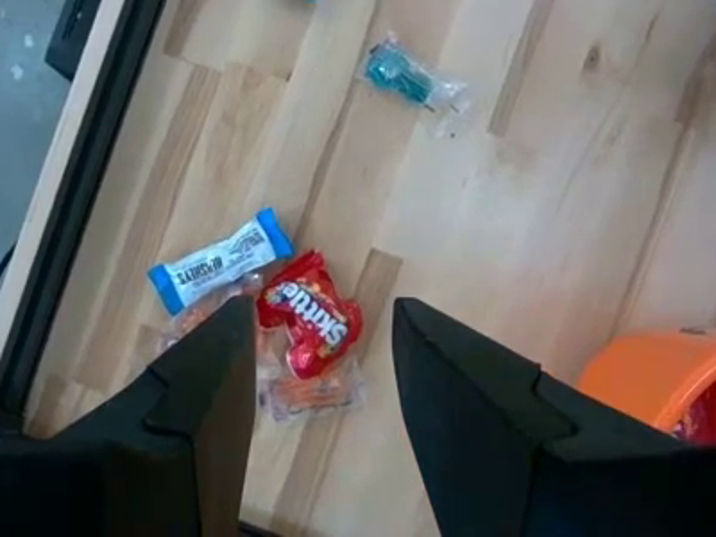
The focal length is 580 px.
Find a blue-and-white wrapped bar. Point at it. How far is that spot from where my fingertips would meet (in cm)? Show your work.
Where the fingertips would meet: pixel (327, 322), depth ≈ 11.0 cm
Blue-and-white wrapped bar: pixel (217, 265), depth ≈ 37.2 cm
Forward = object depth - fingertip depth = 37.2 - 11.0 = 26.2 cm
Right of the fingertips ≈ -4.6 cm
Down from the fingertips ≈ 1.0 cm
Distance = √(forward² + right² + down²) = √(26.2² + (-4.6)² + 1.0²) = 26.6 cm
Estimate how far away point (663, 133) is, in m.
0.368
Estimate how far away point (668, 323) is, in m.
0.369
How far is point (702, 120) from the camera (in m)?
0.366
